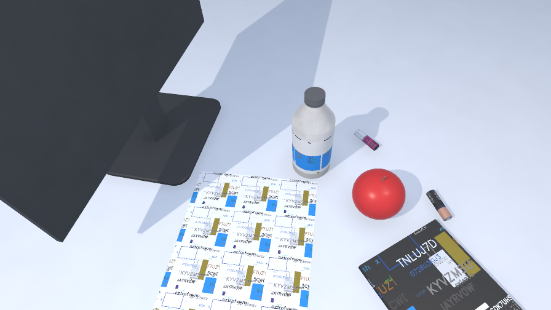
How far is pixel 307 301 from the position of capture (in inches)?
17.73

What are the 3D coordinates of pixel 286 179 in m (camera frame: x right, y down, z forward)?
(0.020, 0.042, 0.576)

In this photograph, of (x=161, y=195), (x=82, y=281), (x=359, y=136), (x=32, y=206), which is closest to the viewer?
(x=32, y=206)

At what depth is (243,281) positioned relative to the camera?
0.471m

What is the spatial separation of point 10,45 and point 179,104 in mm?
374

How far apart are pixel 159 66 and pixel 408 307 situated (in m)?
0.543

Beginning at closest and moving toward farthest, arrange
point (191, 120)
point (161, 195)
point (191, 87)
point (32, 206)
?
point (32, 206) < point (161, 195) < point (191, 120) < point (191, 87)

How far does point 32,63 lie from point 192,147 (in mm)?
299

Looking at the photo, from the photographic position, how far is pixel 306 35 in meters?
0.846

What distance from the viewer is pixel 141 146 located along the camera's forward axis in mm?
626

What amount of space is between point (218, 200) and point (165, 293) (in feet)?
0.524

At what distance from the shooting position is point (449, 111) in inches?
25.82

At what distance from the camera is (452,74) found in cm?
72.5

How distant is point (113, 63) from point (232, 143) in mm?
245

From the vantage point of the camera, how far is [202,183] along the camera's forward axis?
57.9 centimetres

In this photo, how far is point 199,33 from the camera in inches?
34.51

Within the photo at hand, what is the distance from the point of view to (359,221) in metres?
0.520

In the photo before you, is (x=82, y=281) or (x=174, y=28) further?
(x=174, y=28)

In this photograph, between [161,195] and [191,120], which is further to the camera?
[191,120]

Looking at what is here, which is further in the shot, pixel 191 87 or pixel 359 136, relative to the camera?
pixel 191 87

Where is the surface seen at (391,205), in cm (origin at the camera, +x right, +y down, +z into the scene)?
(16.5, 7.1, 47.1)

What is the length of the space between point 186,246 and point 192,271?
0.041 meters

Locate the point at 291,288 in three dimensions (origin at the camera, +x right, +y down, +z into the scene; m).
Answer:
(0.023, 0.186, 0.462)
